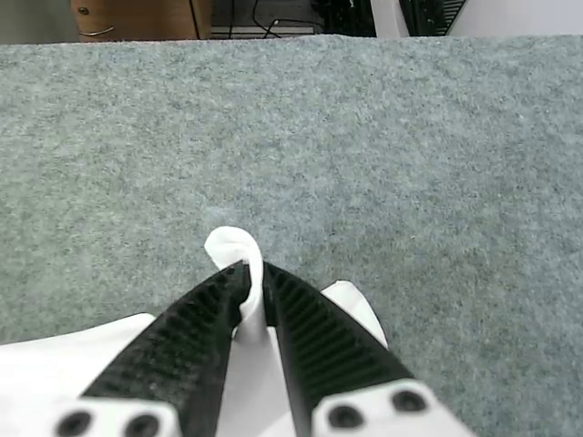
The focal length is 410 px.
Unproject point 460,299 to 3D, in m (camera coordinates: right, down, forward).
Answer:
(0.104, 0.051, 0.248)

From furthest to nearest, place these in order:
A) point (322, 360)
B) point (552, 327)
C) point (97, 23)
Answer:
1. point (97, 23)
2. point (552, 327)
3. point (322, 360)

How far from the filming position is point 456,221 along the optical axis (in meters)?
0.267

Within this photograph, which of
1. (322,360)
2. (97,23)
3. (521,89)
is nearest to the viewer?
(322,360)

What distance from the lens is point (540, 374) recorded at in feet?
0.770

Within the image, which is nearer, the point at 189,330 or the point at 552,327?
the point at 189,330

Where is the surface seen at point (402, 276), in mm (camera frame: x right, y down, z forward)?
(70, 38, 251)

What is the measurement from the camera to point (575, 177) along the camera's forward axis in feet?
0.942

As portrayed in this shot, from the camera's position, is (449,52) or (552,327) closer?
(552,327)

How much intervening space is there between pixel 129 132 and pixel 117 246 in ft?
0.254

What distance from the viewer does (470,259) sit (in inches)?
10.15

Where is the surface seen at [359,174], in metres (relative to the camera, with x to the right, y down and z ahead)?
(0.048, -0.026, 0.274)

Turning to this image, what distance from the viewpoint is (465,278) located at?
25.3cm

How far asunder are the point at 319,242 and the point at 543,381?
0.148m

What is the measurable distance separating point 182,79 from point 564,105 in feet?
0.922

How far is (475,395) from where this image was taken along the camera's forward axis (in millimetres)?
228

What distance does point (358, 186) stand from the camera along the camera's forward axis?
271 millimetres

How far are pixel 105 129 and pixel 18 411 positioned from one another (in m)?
0.168

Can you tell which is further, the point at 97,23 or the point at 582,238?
the point at 97,23

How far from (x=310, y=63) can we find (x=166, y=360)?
10.20 inches

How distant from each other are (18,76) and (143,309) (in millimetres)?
186

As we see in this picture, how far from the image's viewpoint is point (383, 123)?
0.290 metres

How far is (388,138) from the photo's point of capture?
0.286 m
